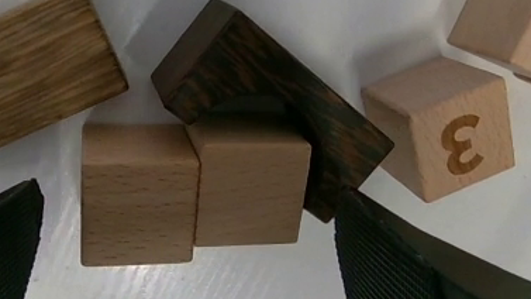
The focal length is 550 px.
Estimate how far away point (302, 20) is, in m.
0.164
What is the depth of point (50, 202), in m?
0.166
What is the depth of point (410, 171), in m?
0.160
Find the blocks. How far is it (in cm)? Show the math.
Pixel: (251, 184)
Edges: (248, 116), (253, 244)
Size in the image = √((253 − 248)² + (244 − 116)²) = 128 px
Actual size ≈ 3.6 cm
Depth = focal length × actual size ÷ size in the image = 550 × 3.6 ÷ 128 = 15.5 cm
